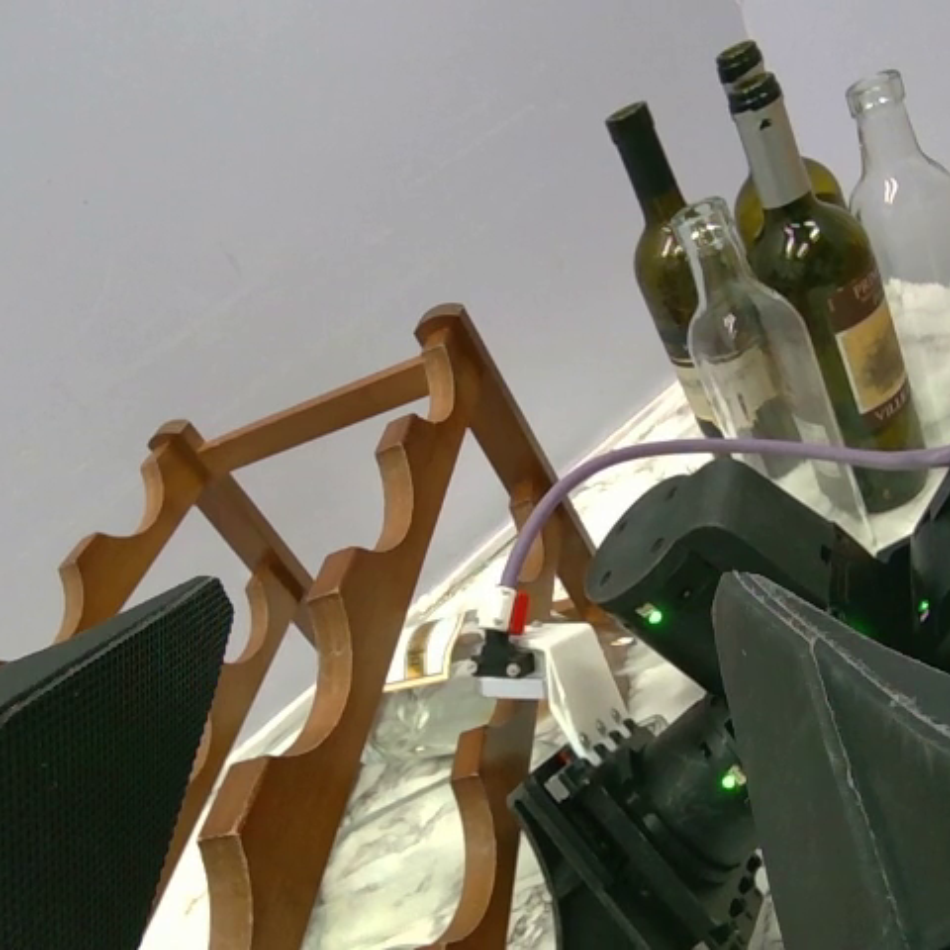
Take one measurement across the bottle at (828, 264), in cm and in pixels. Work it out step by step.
Actual size ~ 5.8 cm
Edge pixels: (778, 292), (869, 243)
Size in pixels = sqrt((869 - 778)**2 + (292 - 243)**2) = 103 px
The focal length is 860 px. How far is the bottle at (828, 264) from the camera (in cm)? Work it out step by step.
Depth = focal length * actual size / size in pixels = 860 * 5.8 / 103 = 48.4 cm
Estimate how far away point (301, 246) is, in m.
0.641
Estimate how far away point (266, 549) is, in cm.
59.7
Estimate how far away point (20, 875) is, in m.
0.084
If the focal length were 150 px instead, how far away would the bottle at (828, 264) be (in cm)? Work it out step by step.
Depth = focal length * actual size / size in pixels = 150 * 5.8 / 103 = 8.4 cm
